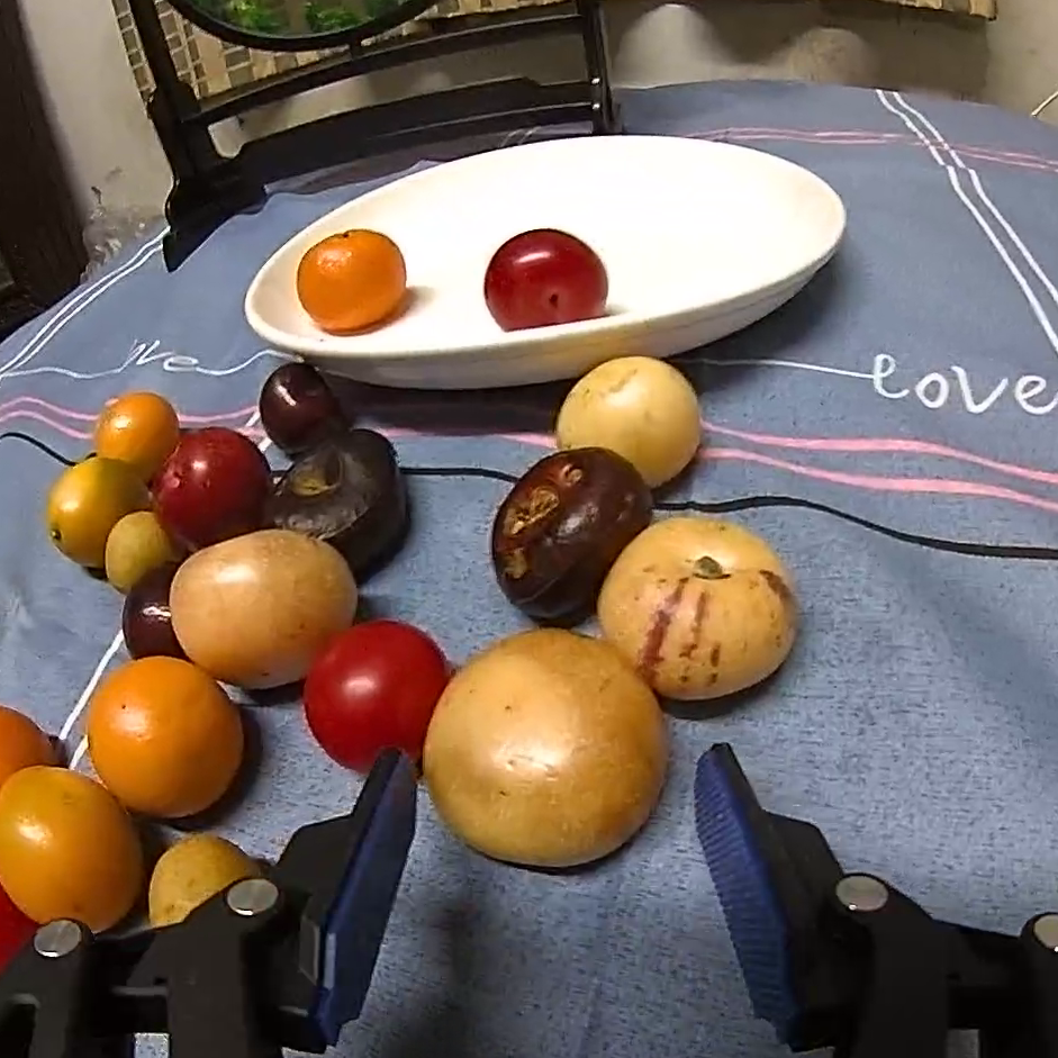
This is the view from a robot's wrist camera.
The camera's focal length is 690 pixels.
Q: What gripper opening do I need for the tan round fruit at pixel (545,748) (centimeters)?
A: 4.4 cm.
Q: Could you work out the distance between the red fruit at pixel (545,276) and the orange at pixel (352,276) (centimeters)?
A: 8.9 cm.
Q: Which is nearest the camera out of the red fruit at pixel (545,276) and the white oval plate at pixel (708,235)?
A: The red fruit.
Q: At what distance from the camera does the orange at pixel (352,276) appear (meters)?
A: 0.243 m.
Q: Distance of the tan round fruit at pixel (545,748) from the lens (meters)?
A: 0.113 m.
